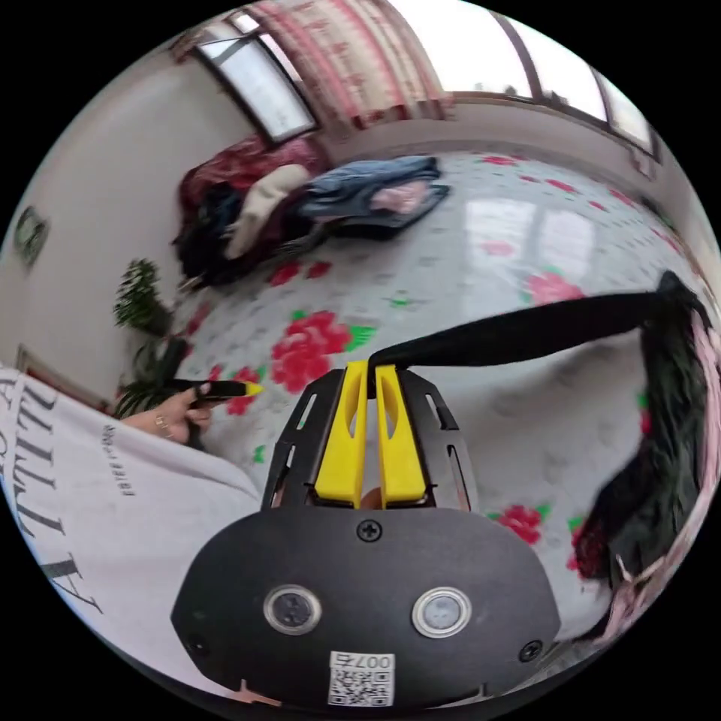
Pixel (206, 299) is further than the flowered bed cover at (421, 300) by how much, in cm? No need to be exact.
~47 cm.
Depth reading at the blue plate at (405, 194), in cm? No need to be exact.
I don't see a blue plate.
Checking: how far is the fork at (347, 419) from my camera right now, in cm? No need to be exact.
I can't tell, because I don't see any fork.
